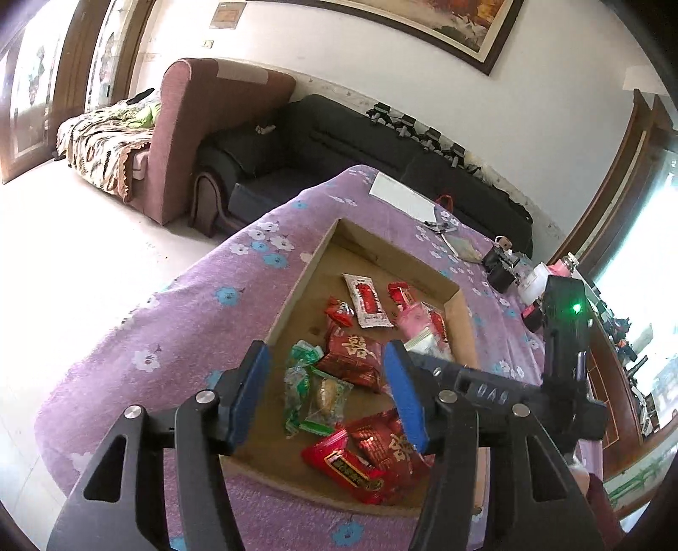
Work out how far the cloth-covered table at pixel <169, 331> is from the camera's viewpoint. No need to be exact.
about 17 cm
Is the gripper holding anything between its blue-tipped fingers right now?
No, its fingers are open and empty.
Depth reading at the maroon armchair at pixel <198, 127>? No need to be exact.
about 100 cm
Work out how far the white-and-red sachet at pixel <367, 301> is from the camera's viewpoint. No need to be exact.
about 27 cm
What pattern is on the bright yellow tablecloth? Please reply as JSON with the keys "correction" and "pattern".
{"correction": "The tablecloth is purple, not bright yellow.", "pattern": "blue and white flowers"}
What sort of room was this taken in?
A living room.
